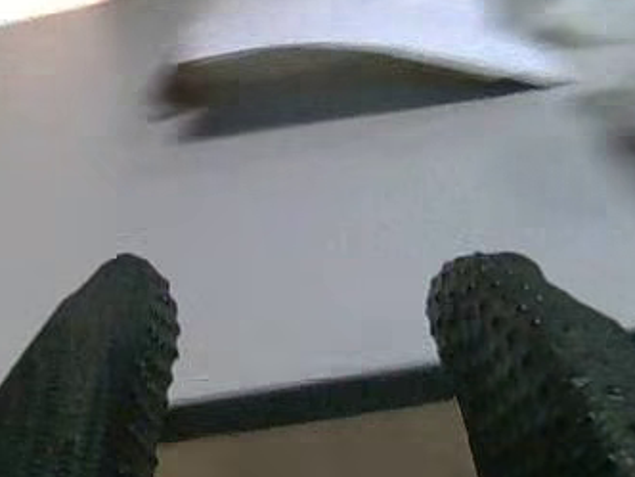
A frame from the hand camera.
Which one's nearer, the surface at (370, 200) or the surface at (261, 414)?
surface at (261, 414)
whats closer to the camera the surface at (574, 338) or the surface at (417, 236)
surface at (574, 338)
Estimate depth: the surface at (326, 382). Measure in mm. Leave out the unit.
233
please estimate depth for the surface at (450, 372)
Measure in mm. Leave out the unit.
96
What's the camera depth reading for the surface at (511, 326), in mm? Leave out the unit.
81
Now find how far the surface at (370, 200) is from the surface at (450, 372). Measure in mm. Leave out the unit.
224
